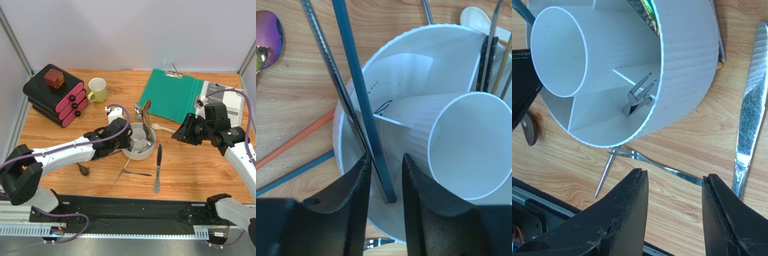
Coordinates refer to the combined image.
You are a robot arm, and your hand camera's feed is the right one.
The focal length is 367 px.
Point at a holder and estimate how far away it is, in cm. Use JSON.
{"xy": [684, 40], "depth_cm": 24.5}
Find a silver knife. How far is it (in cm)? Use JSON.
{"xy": [752, 108], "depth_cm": 30.3}
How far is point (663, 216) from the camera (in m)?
0.401
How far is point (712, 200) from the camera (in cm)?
10.7
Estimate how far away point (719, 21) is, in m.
0.305
